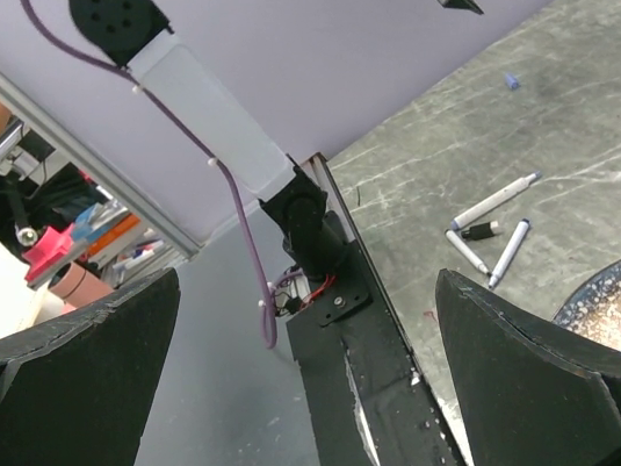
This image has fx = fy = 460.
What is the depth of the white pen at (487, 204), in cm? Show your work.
Real span ≈ 11.3 cm
Edges: (450, 227), (540, 173)
Span in the image = sqrt((540 - 450)^2 + (227 - 173)^2) = 105 px
Depth = focal length * real span / span in the image = 460 * 11.3 / 105 = 49.5 cm
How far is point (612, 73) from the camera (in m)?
0.543
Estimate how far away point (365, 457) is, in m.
0.397
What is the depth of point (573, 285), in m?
0.397
